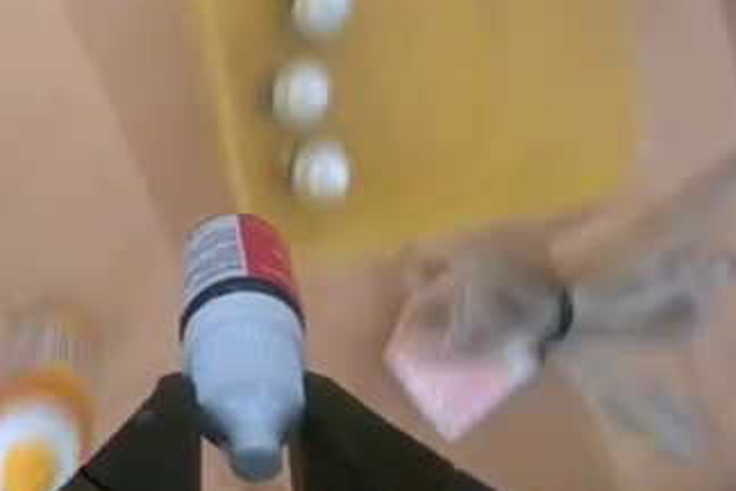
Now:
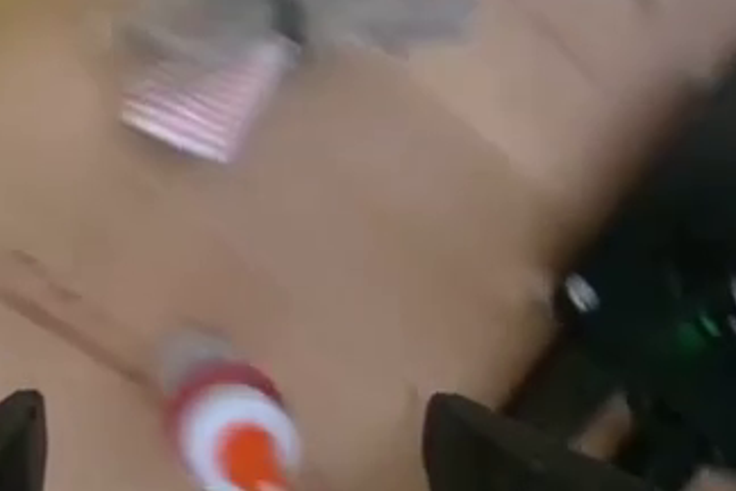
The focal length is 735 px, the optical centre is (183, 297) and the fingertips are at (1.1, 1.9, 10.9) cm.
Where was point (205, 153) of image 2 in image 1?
[437, 427]
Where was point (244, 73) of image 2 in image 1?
[494, 376]
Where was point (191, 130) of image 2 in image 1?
[435, 402]
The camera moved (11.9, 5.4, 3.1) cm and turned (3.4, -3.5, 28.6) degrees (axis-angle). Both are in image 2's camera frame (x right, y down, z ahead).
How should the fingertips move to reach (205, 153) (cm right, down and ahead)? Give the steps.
Match in image 1: (437, 427)
Lens distortion: small
Corrected for the turn = (437, 427) rotated by (-3.4, 3.5, -28.6) degrees = (532, 321)
Shift in x = 532 - 205 = 327 px
Pixels from centre = 532 - 183 = 349 px
Depth = (focal length · move right - pixels from centre · move ahead) / shift = (735 · 11.9 - 349 · 3.1) / 327 = (8746.5 - 1081.9) / 327 = 7664.6 / 327 = 23.4 cm
Right of the camera = (x - centre x) · depth / focal length = (205 - 183) · 23.4 / 735 = 0.7 cm
Down from the camera = (y - centre y) · depth / focal length = (153 - 297) · 23.4 / 735 = -4.6 cm
Offset = (right, down, depth) - fingertips = (0.7, -4.6, 23.4) - (1.1, 1.9, 10.9) = (-0.4, -6.5, 12.5) cm
Would the fingertips close on that exact spot? no
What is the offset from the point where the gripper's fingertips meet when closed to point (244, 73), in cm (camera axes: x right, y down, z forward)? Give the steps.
Match in image 1: (494, 376)
Lens distortion: small
Corrected for the turn = (494, 376) rotated by (-3.4, 3.5, -28.6) degrees = (558, 246)
Shift in x = 558 - 244 = 314 px
Pixels from centre = 558 - 183 = 375 px
Depth = (focal length · move right - pixels from centre · move ahead) / shift = (735 · 11.9 - 375 · 3.1) / 314 = (8746.5 - 1162.5) / 314 = 7584 / 314 = 24.2 cm
Right of the camera = (x - centre x) · depth / focal length = (244 - 183) · 24.2 / 735 = 2.0 cm
Down from the camera = (y - centre y) · depth / focal length = (73 - 297) · 24.2 / 735 = -7.4 cm
Offset = (right, down, depth) - fingertips = (2.0, -7.4, 24.2) - (1.1, 1.9, 10.9) = (0.9, -9.3, 13.3) cm
Would the fingertips close on that exact spot? no
